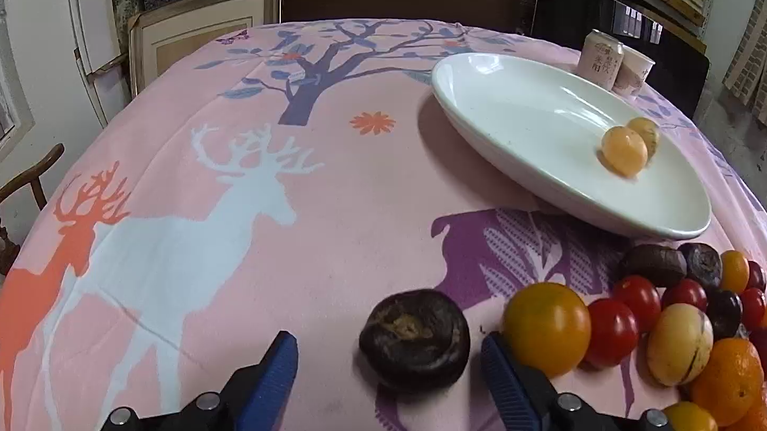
Turning the picture 90 degrees clockwise into portrait, which half would hold the white plate near (x=539, y=121), the bottom or top? -> bottom
If this photo were mirrored left-to-right, would the orange tomato near (x=547, y=319) then appear to the right of the dark wrinkled round fruit near (x=415, y=336)? -> no
To approach the dark wrinkled round fruit near (x=415, y=336) from the side facing the orange tomato near (x=547, y=319), do I come in from the right or left, in the camera view? -> right
Suppose another picture is butted against this photo's left edge. Is the white plate near (x=539, y=121) nearer that shared border than the opposite edge? -> no
